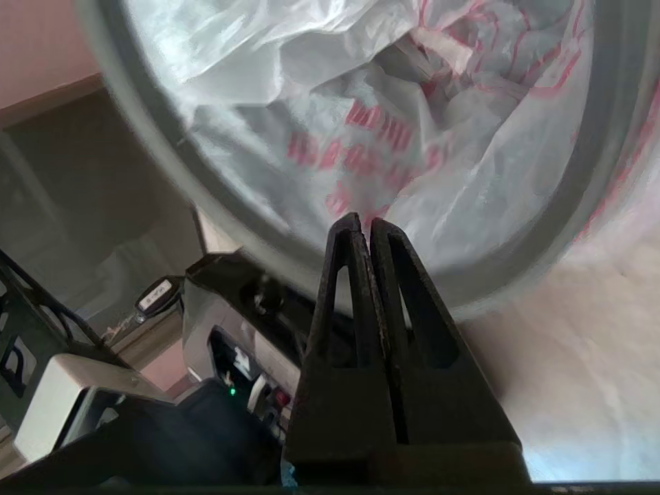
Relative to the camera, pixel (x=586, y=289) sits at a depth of 46.2 centimeters.
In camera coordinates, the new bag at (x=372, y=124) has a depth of 25.8 centimeters.
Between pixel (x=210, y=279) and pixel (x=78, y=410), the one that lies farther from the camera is pixel (x=210, y=279).
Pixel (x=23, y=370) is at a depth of 51.0 centimeters.
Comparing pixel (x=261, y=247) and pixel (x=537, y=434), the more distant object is pixel (x=537, y=434).
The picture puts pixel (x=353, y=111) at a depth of 25.8 centimeters.
